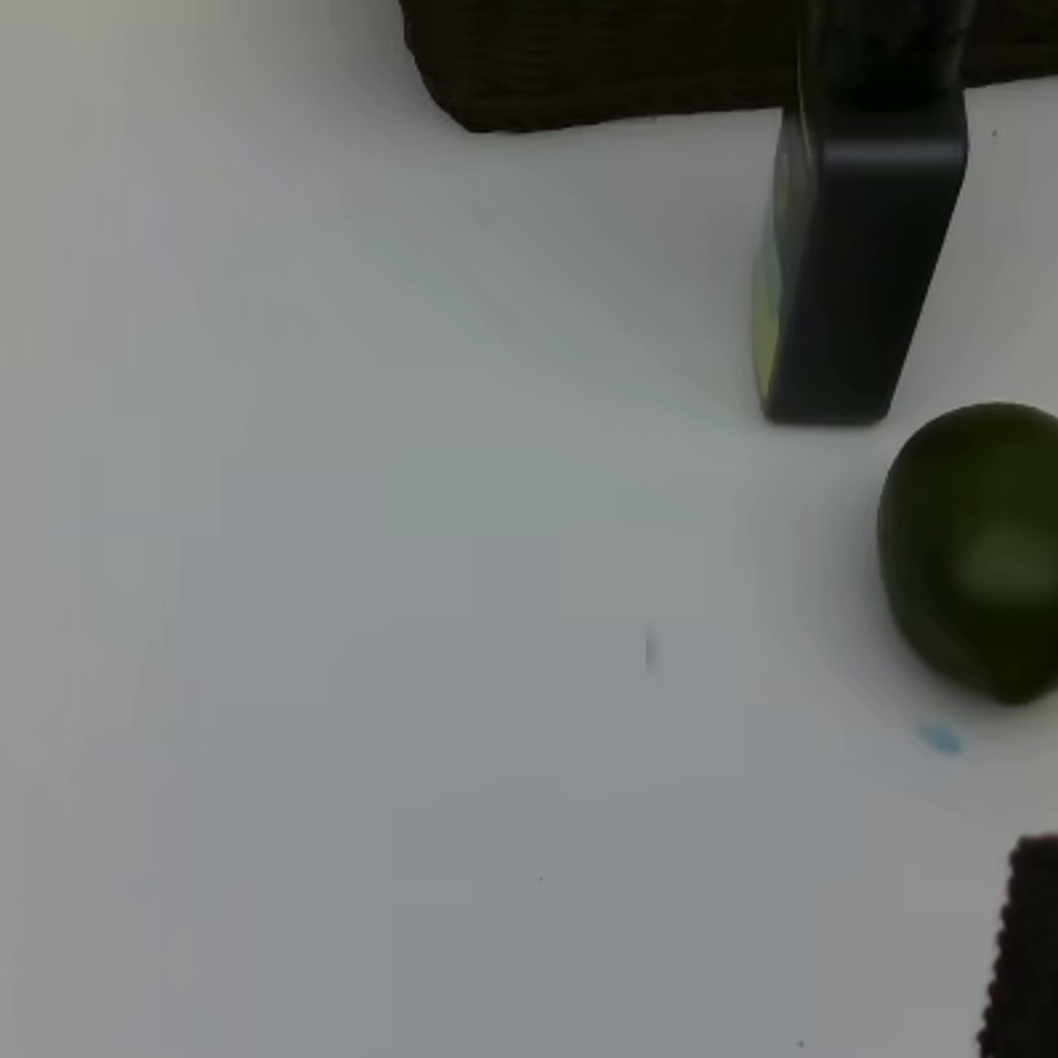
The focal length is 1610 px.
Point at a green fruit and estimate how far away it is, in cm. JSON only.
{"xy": [1003, 532], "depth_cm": 37.1}
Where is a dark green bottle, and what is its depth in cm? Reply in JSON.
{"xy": [873, 155], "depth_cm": 36.7}
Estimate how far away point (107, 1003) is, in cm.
36.2
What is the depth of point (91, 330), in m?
0.48
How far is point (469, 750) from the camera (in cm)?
39.4
